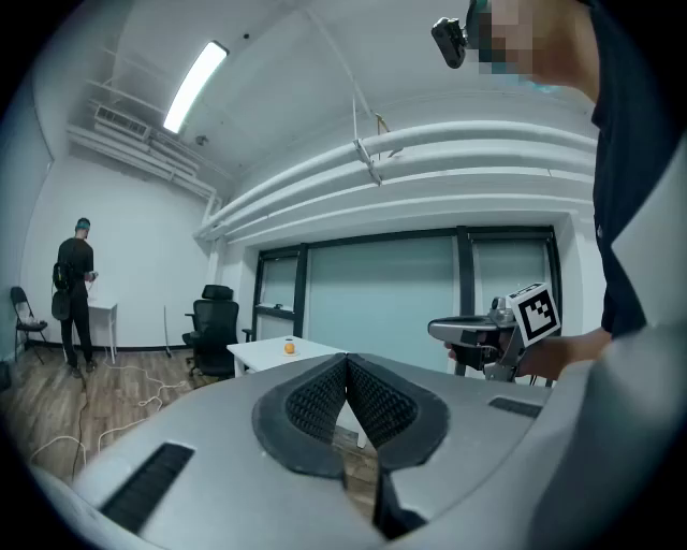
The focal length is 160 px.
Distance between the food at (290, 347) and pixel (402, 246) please 1.31 m
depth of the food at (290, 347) 1.03 m
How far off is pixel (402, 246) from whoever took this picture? 1.52 m
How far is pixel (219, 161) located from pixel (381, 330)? 3.74 m
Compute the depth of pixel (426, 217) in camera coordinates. 1.16 m
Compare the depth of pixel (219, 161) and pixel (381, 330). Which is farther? pixel (219, 161)
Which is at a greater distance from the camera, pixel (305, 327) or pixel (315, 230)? pixel (305, 327)
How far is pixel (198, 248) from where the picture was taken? 2.38 m
